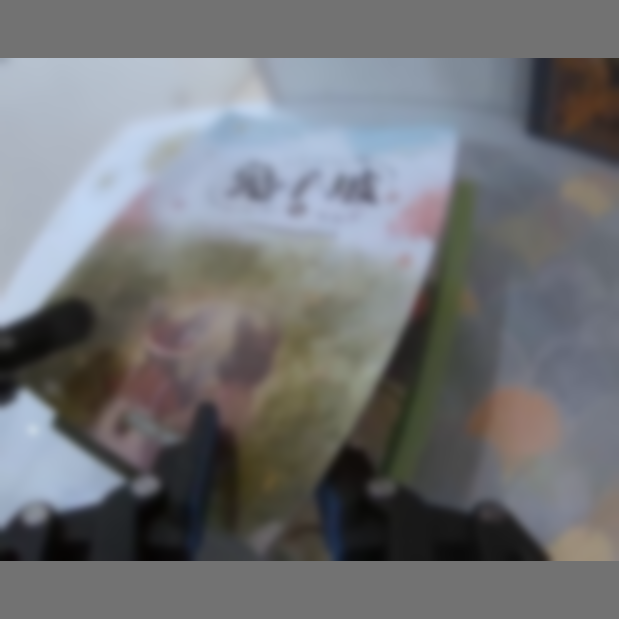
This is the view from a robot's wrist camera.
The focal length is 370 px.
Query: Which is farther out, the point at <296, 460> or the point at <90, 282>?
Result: point at <90, 282>
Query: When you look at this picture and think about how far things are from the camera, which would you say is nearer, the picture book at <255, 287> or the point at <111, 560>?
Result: point at <111, 560>
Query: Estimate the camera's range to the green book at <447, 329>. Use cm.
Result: 16.9
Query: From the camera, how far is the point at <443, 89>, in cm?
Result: 31.3
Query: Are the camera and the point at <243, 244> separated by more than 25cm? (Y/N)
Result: N.
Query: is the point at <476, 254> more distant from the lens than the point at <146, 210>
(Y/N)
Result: Y.
